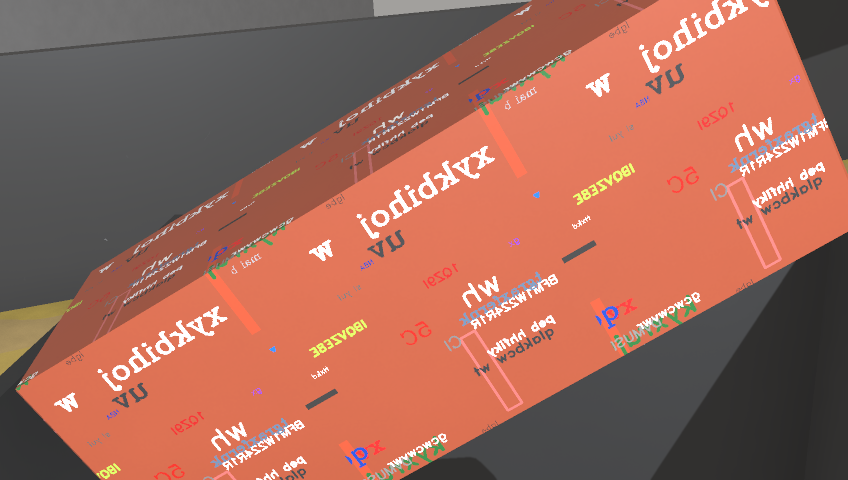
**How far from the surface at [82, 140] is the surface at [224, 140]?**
It comes to 10.9 centimetres.

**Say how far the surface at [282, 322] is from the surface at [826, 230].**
Best guess: 13.2 centimetres.

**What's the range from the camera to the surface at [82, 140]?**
I'd say 67.5 centimetres.

